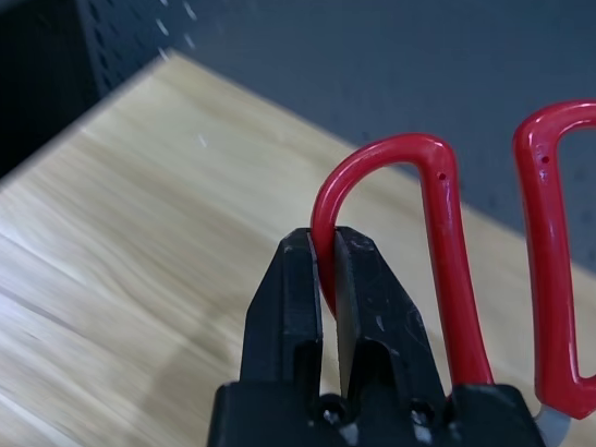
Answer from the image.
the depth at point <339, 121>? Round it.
30 centimeters
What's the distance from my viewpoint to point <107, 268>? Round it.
22 centimeters
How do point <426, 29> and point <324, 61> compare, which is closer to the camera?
Point <426, 29>
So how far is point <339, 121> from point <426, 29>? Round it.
9 centimeters
